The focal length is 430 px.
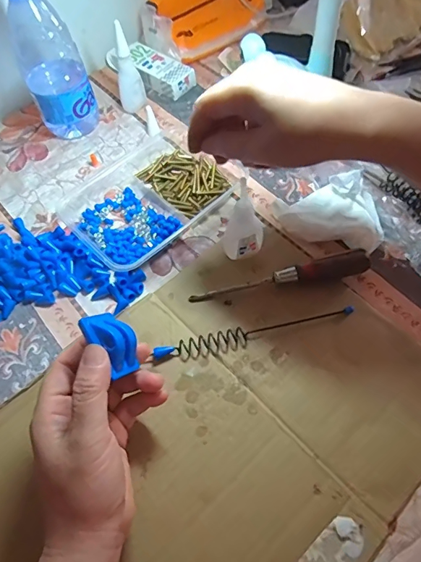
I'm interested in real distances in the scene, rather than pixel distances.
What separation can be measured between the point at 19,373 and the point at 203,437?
0.527ft

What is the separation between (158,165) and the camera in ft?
1.478

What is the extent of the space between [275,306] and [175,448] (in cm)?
14.0

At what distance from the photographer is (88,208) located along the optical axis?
431 millimetres

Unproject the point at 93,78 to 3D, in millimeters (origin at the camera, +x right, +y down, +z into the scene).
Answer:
(-156, -269, 569)

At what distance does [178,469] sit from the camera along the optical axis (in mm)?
305

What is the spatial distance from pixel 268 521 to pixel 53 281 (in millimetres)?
264

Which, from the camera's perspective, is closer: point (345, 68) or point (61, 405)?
point (61, 405)

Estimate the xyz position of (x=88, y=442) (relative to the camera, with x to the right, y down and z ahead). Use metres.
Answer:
(-0.067, 0.089, 0.236)

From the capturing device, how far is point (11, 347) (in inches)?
14.32

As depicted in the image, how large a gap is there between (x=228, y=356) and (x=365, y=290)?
136 millimetres

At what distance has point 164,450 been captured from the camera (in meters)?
0.313

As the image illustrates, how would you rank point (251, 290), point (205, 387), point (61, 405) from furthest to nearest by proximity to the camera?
point (251, 290), point (205, 387), point (61, 405)

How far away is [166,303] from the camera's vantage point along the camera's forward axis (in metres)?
0.375

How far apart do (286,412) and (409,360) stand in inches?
4.27

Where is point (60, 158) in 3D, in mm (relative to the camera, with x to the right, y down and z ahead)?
(-172, -140, 489)

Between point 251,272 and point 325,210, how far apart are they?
0.092 m

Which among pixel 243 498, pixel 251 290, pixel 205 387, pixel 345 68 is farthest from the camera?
pixel 345 68

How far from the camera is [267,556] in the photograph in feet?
0.909

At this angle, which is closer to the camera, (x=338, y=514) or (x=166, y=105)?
(x=338, y=514)

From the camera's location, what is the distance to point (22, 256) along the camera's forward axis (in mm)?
397

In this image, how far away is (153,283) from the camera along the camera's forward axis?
38.8cm

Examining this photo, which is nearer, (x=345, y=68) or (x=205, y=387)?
(x=205, y=387)
